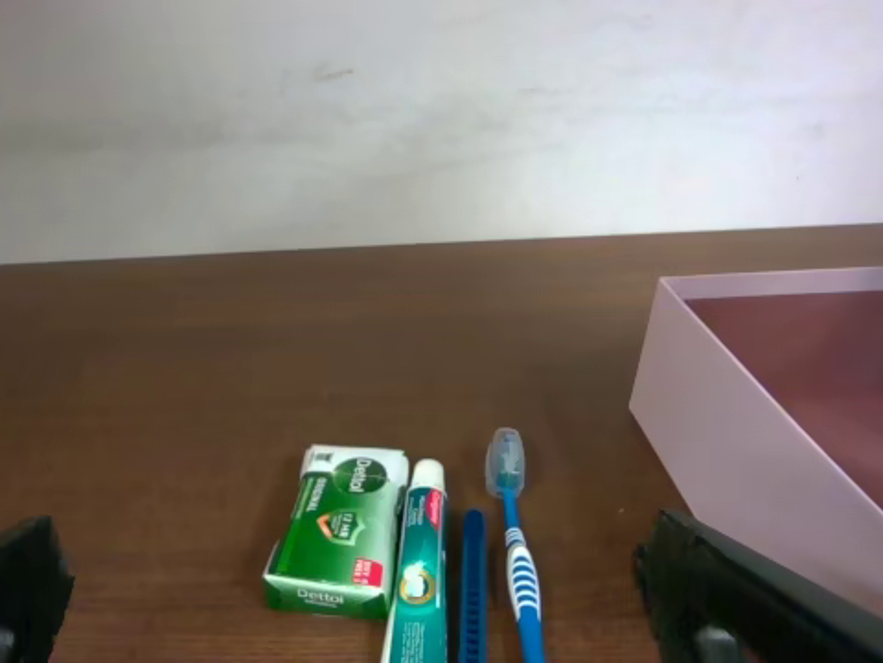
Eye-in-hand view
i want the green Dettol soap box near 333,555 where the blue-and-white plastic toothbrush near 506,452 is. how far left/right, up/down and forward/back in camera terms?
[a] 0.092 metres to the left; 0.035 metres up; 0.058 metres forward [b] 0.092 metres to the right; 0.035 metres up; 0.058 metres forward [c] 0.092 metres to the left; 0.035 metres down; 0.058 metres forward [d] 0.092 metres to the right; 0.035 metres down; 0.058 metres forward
[b] 0.092 metres to the right; 0.035 metres up; 0.058 metres forward
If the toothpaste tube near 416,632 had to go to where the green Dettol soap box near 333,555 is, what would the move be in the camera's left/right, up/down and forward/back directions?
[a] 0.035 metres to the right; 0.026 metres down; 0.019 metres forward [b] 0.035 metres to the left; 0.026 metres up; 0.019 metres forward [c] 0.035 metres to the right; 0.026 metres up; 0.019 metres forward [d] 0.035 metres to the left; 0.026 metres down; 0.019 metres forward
[b] 0.035 metres to the left; 0.026 metres up; 0.019 metres forward
